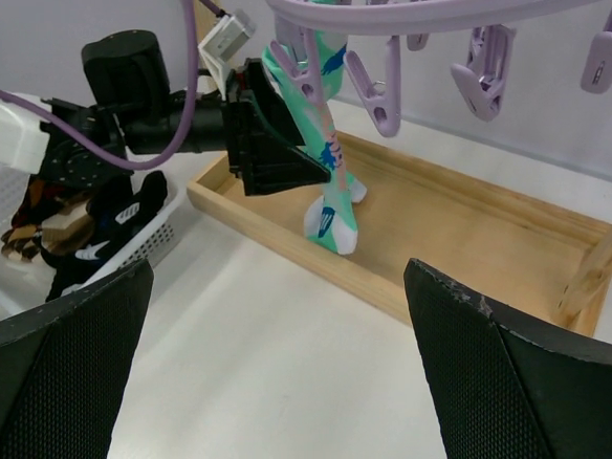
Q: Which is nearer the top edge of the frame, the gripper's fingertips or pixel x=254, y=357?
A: The gripper's fingertips.
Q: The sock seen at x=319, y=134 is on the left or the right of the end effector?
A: Right.
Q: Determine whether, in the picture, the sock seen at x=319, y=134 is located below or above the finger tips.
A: Above.
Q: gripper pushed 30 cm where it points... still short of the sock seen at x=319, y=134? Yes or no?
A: No.
